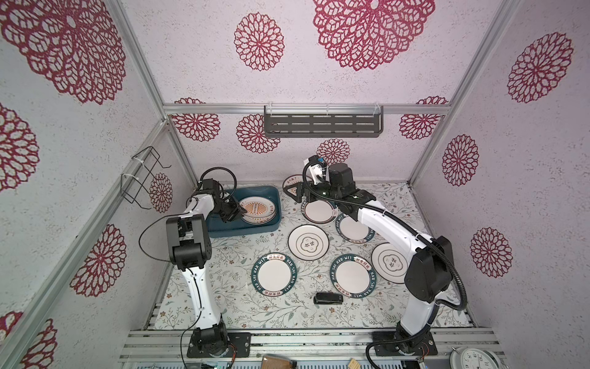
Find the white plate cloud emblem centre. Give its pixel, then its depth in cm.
(307, 242), 100.5 cm
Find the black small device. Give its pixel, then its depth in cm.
(320, 298), 81.3 cm
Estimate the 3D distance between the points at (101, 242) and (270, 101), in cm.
75.9
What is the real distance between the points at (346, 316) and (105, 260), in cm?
80.0
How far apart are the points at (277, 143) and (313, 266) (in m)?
0.597
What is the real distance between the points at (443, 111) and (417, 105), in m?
0.113
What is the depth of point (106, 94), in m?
0.685
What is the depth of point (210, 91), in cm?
91.1
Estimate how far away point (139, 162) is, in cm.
79.0
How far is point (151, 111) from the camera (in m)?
0.919
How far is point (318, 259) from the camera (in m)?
0.946
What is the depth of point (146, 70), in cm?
82.5
